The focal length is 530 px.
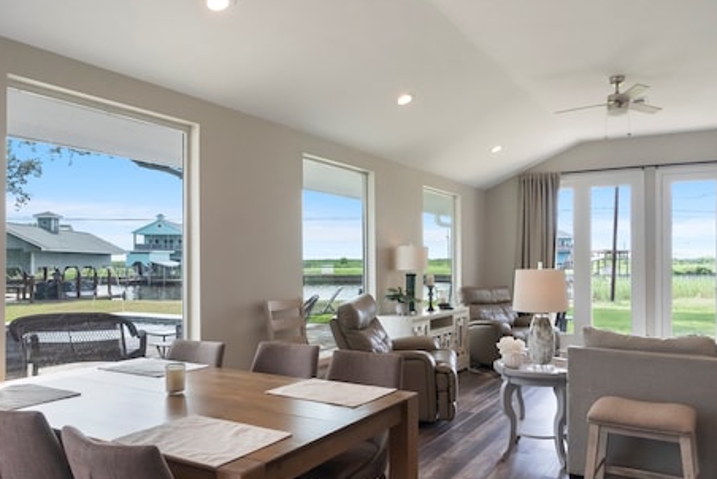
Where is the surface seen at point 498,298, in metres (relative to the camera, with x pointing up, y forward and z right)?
(-0.82, 7.16, 1.94)

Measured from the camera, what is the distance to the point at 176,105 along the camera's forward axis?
3698 millimetres

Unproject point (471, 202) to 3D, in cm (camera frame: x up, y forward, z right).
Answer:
(54, 769, 166)

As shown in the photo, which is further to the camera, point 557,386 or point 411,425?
point 557,386

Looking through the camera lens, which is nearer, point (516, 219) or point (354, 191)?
point (354, 191)

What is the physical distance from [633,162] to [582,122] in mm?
1230

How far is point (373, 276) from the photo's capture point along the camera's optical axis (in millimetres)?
5634

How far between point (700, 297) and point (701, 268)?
368mm

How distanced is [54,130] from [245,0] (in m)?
1.30

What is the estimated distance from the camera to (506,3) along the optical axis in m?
3.44

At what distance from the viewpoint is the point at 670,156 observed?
6693mm

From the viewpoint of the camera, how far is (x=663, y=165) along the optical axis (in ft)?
22.1

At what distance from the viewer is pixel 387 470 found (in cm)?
232

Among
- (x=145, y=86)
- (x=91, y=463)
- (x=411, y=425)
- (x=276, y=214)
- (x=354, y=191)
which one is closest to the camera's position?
(x=91, y=463)

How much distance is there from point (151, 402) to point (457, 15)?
9.84ft

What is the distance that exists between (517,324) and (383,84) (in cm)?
402

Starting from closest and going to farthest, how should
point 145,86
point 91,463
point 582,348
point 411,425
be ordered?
point 91,463 < point 411,425 < point 582,348 < point 145,86

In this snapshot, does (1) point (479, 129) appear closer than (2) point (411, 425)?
No

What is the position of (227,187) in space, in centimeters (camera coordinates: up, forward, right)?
(37, 402, -93)

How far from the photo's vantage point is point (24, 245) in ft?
10.1

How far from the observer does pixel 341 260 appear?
535 centimetres

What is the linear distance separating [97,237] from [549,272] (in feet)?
9.25

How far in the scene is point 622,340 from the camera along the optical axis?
9.20 ft
